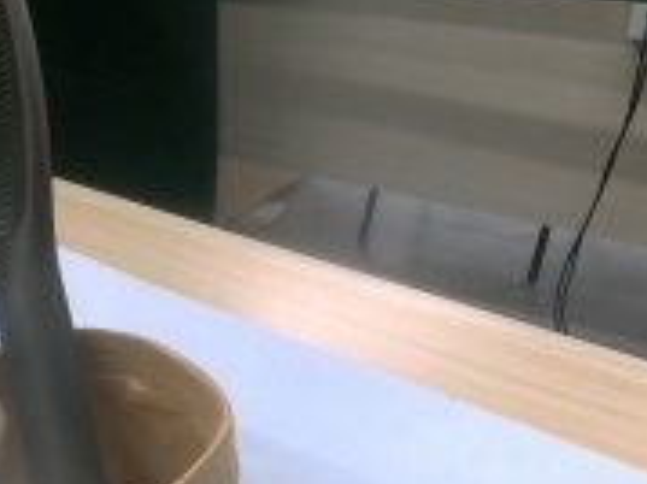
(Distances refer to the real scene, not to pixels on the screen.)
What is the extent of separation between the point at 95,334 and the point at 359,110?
1.417 m

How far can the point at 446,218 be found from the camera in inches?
82.35

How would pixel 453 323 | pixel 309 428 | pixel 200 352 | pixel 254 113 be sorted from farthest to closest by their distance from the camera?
pixel 254 113, pixel 453 323, pixel 200 352, pixel 309 428

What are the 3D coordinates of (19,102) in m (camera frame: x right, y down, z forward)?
(-0.076, -0.034, 0.194)

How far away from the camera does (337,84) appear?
159.3 centimetres

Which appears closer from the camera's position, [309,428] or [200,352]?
[309,428]

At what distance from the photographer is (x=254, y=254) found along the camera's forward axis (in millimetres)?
462

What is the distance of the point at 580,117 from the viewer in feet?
4.417

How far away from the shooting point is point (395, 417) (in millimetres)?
294

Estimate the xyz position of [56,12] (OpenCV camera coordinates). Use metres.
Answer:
(-0.393, -0.335, 1.153)

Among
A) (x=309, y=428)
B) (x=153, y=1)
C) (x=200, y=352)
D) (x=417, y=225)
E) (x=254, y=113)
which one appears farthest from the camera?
(x=417, y=225)

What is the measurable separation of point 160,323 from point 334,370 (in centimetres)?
8.6

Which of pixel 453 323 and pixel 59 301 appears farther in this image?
pixel 453 323

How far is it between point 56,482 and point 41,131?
0.282ft

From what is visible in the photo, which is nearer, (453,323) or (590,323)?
(453,323)

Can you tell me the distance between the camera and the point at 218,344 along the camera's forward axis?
33.7 cm

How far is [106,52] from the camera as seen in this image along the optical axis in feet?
3.945

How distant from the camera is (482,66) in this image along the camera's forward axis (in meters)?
1.406

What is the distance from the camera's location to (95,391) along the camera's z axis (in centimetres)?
20.9

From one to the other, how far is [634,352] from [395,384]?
1320 millimetres

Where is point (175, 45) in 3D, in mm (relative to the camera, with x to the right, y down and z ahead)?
(-236, -309, 1253)

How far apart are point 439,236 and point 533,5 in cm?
78.8

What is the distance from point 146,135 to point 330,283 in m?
0.915
